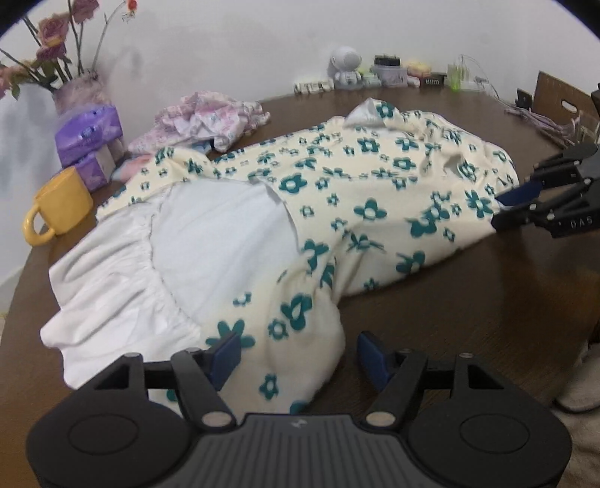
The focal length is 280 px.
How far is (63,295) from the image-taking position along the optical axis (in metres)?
0.192

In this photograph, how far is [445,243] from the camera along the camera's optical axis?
203 mm

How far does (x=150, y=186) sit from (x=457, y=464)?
1.184ft

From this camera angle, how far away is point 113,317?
0.610 feet

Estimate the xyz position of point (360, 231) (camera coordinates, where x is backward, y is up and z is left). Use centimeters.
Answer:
(-21.7, 3.2, -4.9)

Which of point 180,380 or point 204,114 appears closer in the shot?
point 180,380

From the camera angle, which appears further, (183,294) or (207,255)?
(207,255)

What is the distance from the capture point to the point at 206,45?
49.3cm

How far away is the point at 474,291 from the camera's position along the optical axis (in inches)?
7.08

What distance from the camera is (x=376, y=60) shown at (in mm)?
664

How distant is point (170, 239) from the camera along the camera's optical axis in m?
0.250

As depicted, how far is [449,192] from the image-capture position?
0.250m

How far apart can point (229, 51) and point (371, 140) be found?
51.3cm

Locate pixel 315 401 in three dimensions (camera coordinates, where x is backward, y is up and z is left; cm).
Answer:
(-14.7, -7.4, -0.9)

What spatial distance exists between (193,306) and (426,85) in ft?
3.118

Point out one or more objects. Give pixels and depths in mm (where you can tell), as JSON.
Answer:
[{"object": "yellow mug", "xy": [62, 205]}, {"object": "table", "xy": [469, 300], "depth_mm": 176}, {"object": "cream flowered garment", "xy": [368, 210], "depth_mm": 240}]

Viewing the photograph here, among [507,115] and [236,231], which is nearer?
[236,231]

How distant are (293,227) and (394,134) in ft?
0.770
